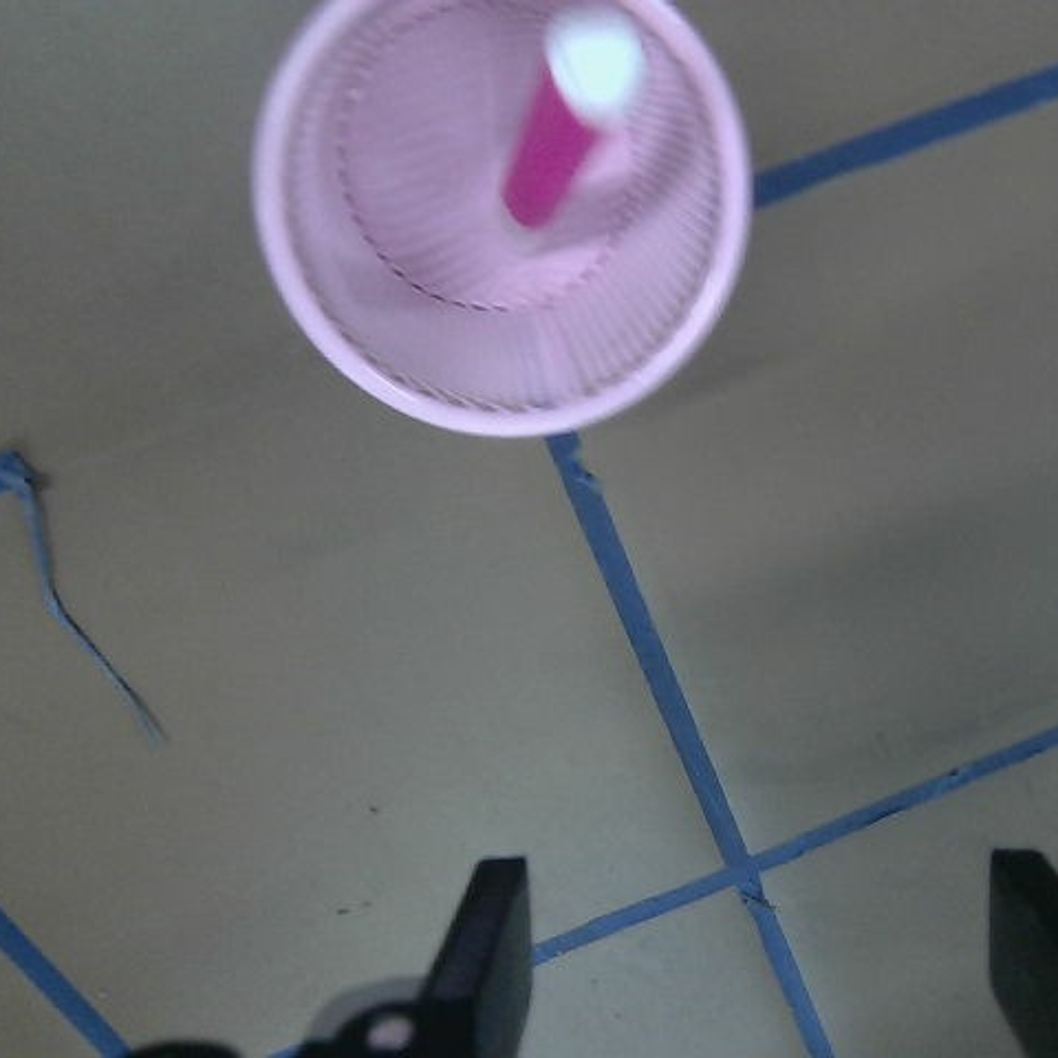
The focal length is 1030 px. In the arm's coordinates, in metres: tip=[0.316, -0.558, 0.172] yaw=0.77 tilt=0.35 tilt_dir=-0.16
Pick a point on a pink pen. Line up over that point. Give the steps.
Pink pen: pixel (554, 146)
Where the gripper would land: (594, 499)
Error right in the image: about -0.012 m
Error up in the image: about 0.108 m
Image right, in the arm's axes = (cos(yaw), sin(yaw)) = (cos(0.77), sin(0.77)) = (0.718, 0.696)
Image up, in the arm's axes = (-sin(yaw), cos(yaw)) = (-0.696, 0.718)
Move = error right * image right + error up * image up = -0.012 * (0.718, 0.696) + 0.108 * (-0.696, 0.718) = (-0.084, 0.069) m
Target = tip + move = (0.316, -0.558) + (-0.084, 0.069) = (0.232, -0.489) m
Distance to move = sqrt((-0.084)^2 + 0.069^2) = 0.109 m
Lined up before the move (within 0.02 m)? 0.109 >= 0.02, so no
